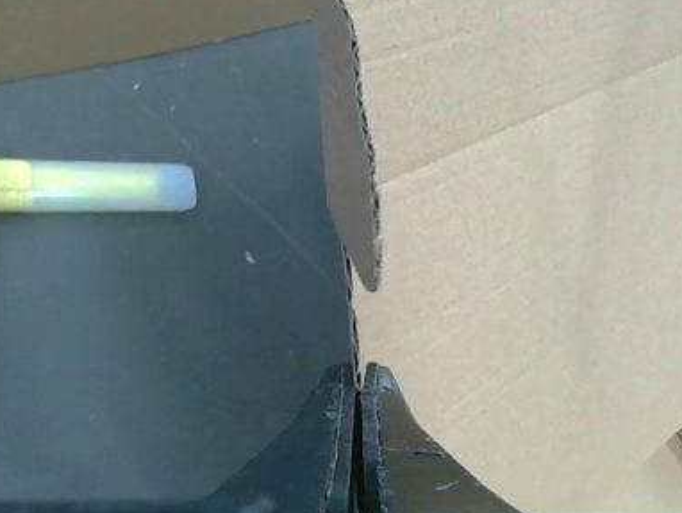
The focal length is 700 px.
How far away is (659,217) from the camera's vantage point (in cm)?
28.3

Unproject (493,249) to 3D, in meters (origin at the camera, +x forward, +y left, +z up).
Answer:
(0.213, -0.047, 0.002)

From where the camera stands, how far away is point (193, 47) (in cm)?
38.8

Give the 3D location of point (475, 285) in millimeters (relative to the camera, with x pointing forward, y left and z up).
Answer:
(211, -41, -9)

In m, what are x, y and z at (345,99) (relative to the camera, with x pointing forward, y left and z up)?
(0.149, -0.001, 0.033)

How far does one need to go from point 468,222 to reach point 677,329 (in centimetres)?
16.6

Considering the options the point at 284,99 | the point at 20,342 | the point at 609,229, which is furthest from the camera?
the point at 284,99

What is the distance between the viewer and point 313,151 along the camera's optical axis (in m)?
0.393

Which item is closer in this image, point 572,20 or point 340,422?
point 340,422

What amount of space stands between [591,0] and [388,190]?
99 mm

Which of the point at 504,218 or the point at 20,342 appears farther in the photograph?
the point at 20,342

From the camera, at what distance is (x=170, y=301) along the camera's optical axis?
0.325 metres

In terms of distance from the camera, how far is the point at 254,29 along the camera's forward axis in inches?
15.96

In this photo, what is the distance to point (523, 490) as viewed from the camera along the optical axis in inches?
10.23

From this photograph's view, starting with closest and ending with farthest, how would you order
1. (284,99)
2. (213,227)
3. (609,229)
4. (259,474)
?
(259,474)
(609,229)
(213,227)
(284,99)

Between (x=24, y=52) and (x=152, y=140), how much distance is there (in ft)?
0.224

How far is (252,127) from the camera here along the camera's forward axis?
0.382 meters

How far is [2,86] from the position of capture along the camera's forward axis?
1.100ft

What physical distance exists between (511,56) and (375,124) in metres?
0.056

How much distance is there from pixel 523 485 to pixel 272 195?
194 millimetres

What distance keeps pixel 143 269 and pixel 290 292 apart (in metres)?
0.072

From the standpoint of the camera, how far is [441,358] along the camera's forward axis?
0.680ft
